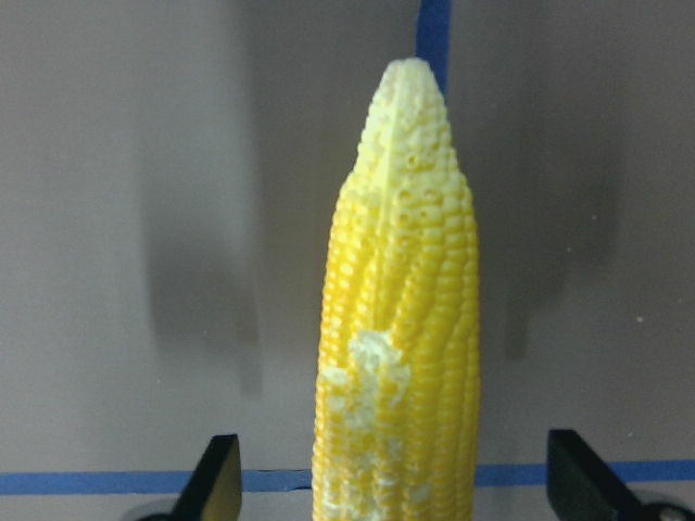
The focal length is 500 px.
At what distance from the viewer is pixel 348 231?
135 millimetres

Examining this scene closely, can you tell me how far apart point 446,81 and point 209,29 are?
74 mm

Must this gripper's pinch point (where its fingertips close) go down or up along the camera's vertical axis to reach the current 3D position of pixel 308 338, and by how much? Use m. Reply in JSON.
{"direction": "up", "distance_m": 0.030}

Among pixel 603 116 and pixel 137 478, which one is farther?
pixel 137 478

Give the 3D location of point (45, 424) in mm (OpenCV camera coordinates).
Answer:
(-113, 60, 187)

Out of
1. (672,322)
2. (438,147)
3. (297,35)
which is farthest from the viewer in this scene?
(672,322)

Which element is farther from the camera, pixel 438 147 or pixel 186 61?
pixel 186 61

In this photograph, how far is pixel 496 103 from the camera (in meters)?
0.160

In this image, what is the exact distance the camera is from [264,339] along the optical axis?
18.0 centimetres

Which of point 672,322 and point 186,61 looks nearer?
point 186,61

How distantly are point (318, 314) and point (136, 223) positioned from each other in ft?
0.225

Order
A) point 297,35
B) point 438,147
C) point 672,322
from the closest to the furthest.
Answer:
point 438,147 < point 297,35 < point 672,322

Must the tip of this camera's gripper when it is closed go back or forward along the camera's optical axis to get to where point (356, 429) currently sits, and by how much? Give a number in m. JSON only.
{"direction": "back", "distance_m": 0.022}

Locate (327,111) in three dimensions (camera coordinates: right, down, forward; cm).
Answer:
(-0.7, -4.8, 16.0)

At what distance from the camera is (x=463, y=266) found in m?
0.133

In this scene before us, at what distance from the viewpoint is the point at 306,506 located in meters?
0.201

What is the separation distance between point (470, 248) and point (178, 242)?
3.80 inches

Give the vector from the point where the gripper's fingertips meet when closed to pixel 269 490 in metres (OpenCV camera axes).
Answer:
(-0.044, 0.032, 0.038)

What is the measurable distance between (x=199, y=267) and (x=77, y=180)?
4.7 cm

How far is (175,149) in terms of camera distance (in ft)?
0.528

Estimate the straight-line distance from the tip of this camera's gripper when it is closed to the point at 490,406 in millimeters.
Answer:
50

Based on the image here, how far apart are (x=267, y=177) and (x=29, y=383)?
11.6 centimetres

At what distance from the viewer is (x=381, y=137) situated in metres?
0.132

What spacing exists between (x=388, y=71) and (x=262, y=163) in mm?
52

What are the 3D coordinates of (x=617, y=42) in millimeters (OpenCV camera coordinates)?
(83, -69, 156)

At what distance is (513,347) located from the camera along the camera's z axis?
7.25 inches

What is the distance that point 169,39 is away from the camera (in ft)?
0.499
